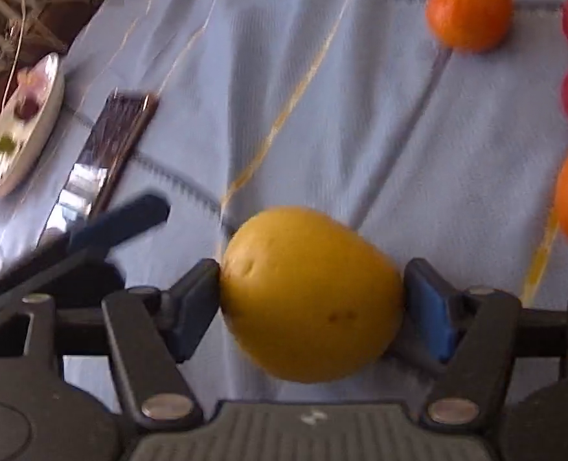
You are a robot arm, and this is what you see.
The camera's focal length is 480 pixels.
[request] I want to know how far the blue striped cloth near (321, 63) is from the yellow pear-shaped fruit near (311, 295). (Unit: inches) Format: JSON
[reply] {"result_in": 6.8}
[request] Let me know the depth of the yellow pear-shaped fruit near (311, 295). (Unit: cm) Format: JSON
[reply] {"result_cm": 12.0}
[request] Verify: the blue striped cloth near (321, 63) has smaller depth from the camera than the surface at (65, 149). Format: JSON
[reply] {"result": true}
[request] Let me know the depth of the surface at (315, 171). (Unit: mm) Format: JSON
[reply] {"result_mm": 224}
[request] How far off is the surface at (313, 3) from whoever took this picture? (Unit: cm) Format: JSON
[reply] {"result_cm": 27.6}
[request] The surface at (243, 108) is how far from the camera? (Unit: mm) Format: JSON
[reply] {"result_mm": 269}
